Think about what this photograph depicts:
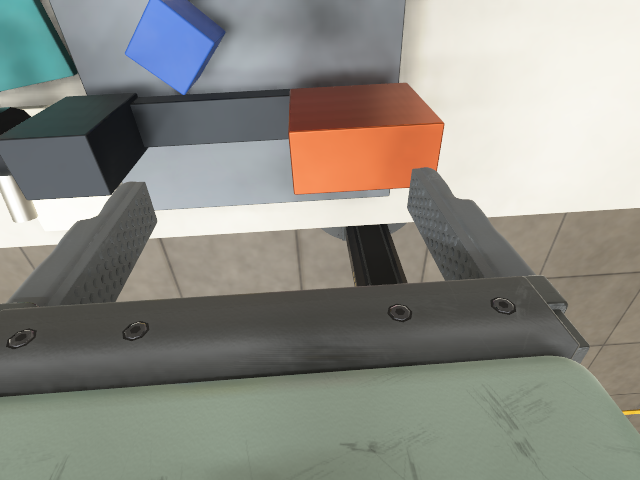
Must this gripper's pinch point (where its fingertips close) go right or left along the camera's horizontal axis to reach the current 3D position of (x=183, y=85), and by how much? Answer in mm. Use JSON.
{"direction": "left", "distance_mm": 115}

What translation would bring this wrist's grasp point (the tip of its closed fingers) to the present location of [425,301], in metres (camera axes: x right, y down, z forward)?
(0.037, 0.032, -0.087)

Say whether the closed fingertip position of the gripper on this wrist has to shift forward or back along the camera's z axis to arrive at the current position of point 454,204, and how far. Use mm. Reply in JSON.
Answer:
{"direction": "back", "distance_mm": 31}

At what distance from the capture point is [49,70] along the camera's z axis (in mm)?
431

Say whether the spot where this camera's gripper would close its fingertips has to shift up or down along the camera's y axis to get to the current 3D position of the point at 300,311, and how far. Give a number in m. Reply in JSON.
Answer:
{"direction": "down", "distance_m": 0.034}

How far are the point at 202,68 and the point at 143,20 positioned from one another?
0.066 metres

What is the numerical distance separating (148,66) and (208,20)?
0.081 m

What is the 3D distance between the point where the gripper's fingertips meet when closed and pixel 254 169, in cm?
34.4

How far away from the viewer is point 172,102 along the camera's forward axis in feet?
1.322

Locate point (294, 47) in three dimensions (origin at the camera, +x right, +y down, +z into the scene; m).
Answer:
(-0.028, -0.210, 0.407)

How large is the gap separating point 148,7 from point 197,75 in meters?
0.067

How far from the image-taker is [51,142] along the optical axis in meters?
0.319

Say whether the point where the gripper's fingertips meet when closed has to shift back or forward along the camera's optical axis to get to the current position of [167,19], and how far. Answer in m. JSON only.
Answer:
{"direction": "forward", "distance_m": 0.163}

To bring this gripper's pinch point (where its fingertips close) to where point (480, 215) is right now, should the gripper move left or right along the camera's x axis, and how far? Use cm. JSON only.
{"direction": "right", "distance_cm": 7.0}

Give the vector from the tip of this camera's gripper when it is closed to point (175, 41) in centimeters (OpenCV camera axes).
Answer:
(-11.4, -15.9, 17.4)

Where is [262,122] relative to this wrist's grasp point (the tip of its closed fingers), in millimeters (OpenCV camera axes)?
(-49, -113, 259)

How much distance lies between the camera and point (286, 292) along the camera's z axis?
0.256ft

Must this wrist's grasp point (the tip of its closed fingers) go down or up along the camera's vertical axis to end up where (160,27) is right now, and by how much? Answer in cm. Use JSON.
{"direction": "up", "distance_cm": 16.8}

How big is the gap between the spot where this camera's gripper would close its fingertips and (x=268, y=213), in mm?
423

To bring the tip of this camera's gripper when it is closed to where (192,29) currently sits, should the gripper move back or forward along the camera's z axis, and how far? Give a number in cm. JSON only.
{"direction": "forward", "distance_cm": 16.9}
